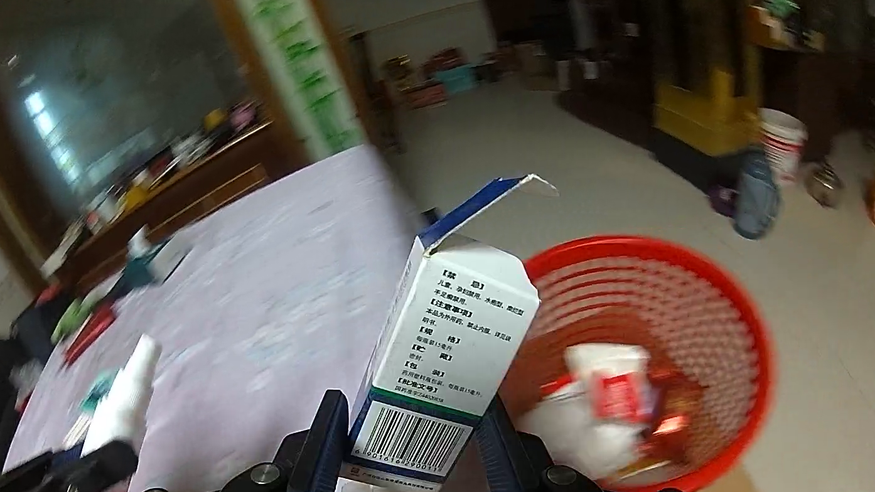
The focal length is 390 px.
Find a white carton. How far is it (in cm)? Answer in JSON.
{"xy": [466, 299], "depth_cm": 9.4}
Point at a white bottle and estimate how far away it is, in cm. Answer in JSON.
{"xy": [118, 418], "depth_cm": 13.6}
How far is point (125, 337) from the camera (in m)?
0.519
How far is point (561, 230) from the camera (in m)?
1.554
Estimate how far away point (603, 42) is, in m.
2.248
